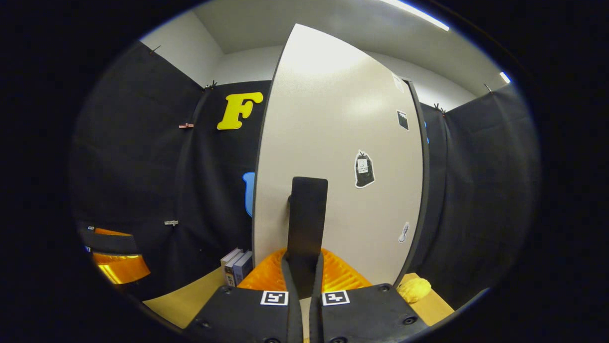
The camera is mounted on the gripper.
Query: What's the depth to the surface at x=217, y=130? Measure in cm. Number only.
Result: 85.0
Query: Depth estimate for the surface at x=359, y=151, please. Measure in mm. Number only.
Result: 219
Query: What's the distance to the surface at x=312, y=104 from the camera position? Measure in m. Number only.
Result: 0.192
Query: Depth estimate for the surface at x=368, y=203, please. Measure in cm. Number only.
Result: 22.1
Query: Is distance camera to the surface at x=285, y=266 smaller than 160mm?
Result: Yes.
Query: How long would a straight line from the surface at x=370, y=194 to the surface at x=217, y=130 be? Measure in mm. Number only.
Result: 948
